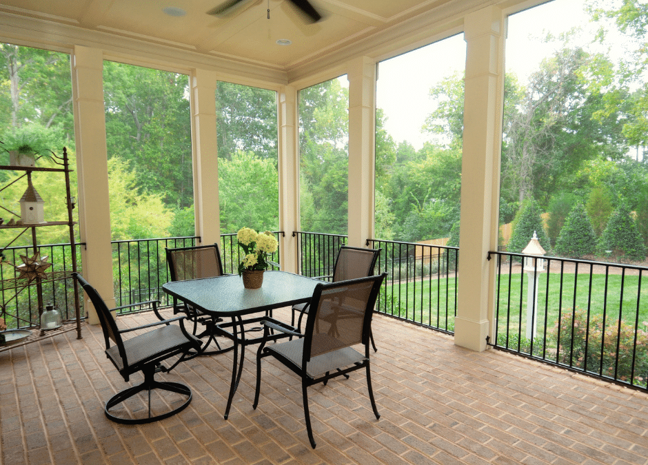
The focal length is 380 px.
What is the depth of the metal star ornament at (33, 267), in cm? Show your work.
Edge pixels: (16, 266), (50, 266)
Real span ≈ 32.3 cm
Span in pixels = 50 − 16 = 34 px
Distance from the camera = focal length × real span ÷ span in pixels = 380 × 32.3 ÷ 34 = 361.0 cm
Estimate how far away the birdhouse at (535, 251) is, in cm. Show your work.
Edge pixels: (535, 230), (531, 271)
Real span ≈ 36.3 cm
Span in pixels = √((535 − 531)² + (271 − 230)²) = 41 px
Distance from the camera = focal length × real span ÷ span in pixels = 380 × 36.3 ÷ 41 = 336.4 cm
